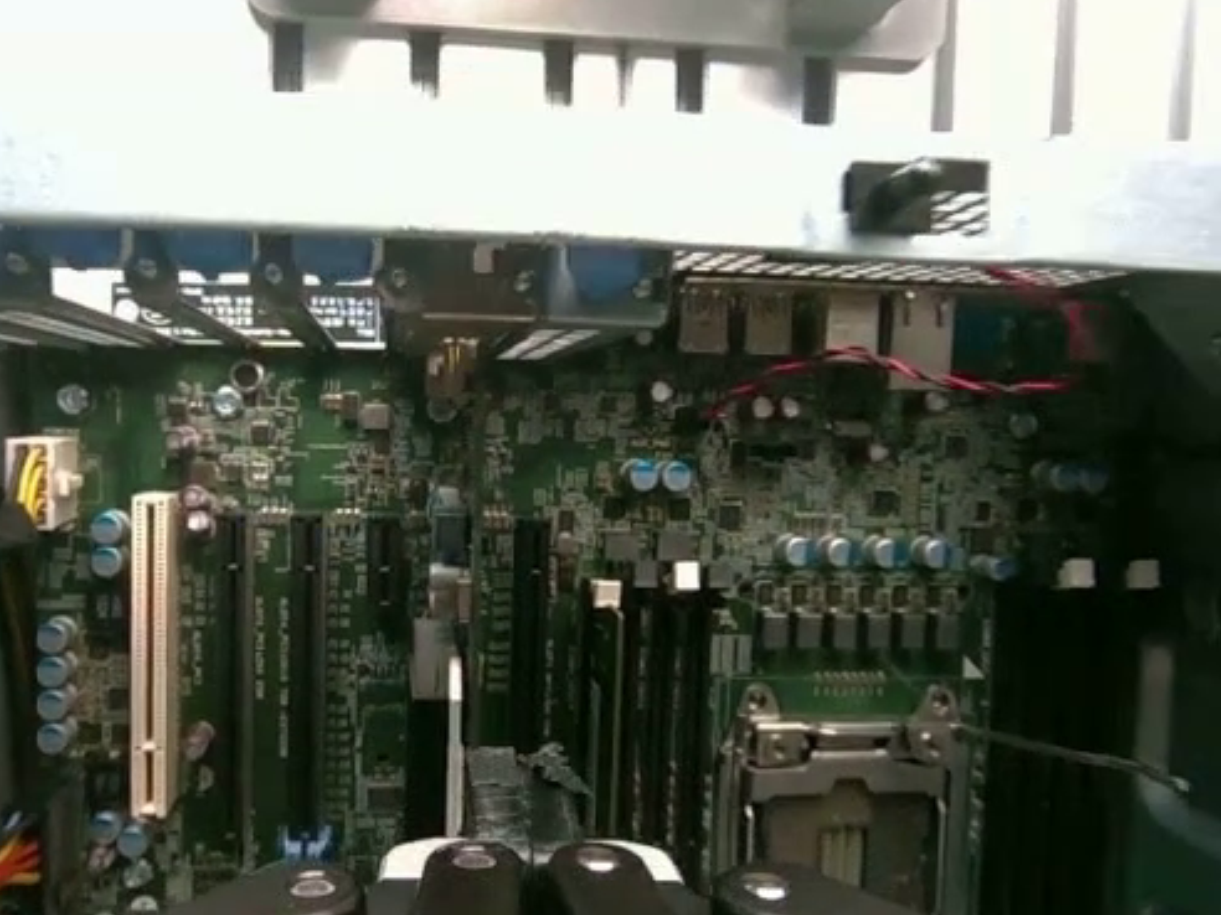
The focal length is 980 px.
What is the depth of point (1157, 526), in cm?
28.3
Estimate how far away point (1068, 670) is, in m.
0.288
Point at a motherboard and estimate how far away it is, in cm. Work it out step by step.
Location: (663, 574)
Edges: (38, 642), (988, 629)
Apparent size = √((988 − 38)² + (642 − 629)²) = 950 px
Physical size ≈ 27.0 cm
Distance = focal length × physical size / apparent size = 980 × 27.0 / 950 = 27.9 cm
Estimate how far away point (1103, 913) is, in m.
0.293
